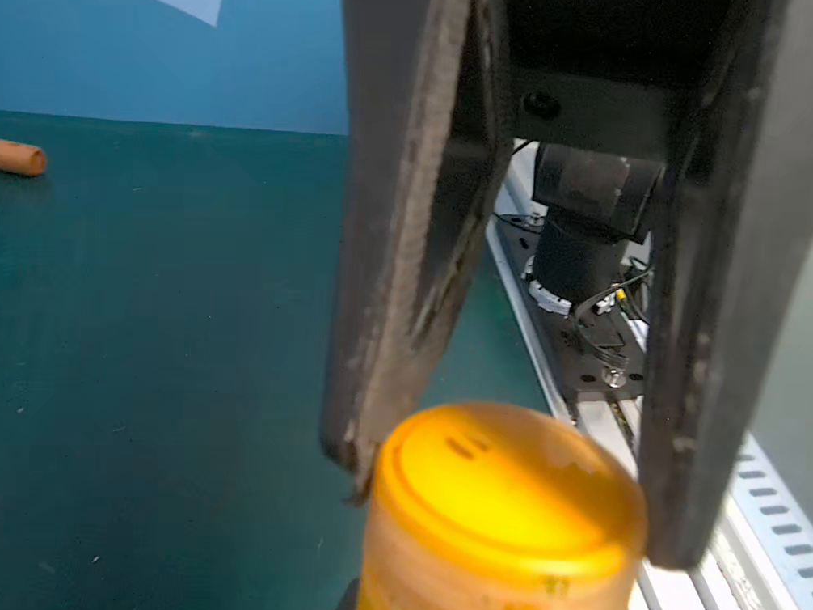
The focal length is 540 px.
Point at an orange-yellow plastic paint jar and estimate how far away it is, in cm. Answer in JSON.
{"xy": [508, 516], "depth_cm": 6.1}
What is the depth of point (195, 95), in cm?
54.0
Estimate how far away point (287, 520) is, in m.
0.256
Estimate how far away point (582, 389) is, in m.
0.344
